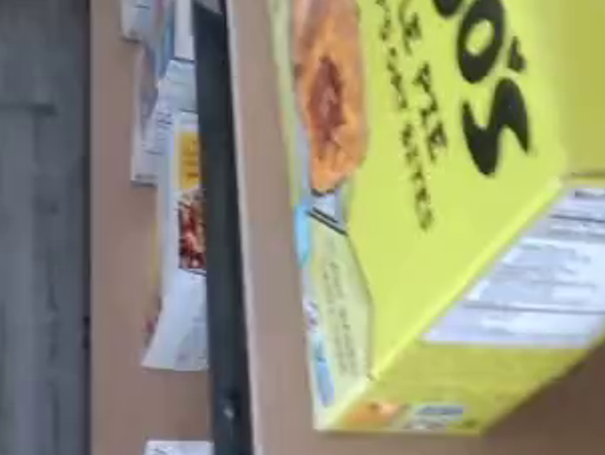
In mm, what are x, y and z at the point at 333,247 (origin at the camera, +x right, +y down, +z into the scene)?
(8, 5, 318)

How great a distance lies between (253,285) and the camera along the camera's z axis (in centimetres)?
35.4

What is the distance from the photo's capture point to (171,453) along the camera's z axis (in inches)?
31.39

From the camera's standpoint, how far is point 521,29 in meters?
0.224

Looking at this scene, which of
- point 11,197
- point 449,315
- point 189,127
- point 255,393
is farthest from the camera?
point 11,197

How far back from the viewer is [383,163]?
0.285 m

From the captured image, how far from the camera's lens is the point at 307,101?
34.3 centimetres

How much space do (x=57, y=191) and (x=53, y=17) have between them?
0.204 metres

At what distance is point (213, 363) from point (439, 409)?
97 millimetres

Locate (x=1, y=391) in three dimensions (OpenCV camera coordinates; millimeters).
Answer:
(-262, 142, 1058)

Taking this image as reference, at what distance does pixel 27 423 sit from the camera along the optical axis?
3.443 feet

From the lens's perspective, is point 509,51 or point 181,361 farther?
point 181,361

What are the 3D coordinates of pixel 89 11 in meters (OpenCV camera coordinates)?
(-0.211, -0.214, 1.195)

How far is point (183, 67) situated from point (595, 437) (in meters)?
0.632

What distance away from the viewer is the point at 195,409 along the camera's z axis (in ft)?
3.315

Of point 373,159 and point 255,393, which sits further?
point 255,393

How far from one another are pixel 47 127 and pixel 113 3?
0.454 feet

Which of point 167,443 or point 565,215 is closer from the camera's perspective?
point 565,215

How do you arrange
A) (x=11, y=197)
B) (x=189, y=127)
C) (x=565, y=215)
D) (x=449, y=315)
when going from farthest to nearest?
(x=11, y=197)
(x=189, y=127)
(x=449, y=315)
(x=565, y=215)

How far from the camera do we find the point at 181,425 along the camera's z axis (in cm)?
100.1

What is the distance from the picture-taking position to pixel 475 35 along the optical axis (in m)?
0.240

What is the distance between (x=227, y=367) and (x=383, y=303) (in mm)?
100

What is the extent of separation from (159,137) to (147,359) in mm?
186
